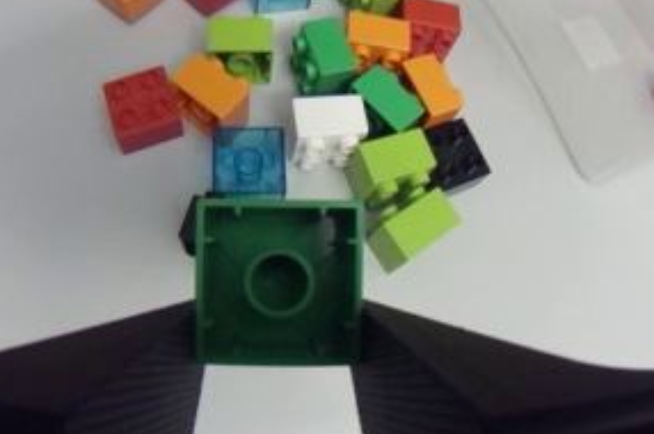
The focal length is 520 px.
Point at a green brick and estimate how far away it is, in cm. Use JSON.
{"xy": [277, 275], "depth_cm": 10.2}
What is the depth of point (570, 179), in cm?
26.0
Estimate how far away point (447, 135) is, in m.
0.241
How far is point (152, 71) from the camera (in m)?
0.236
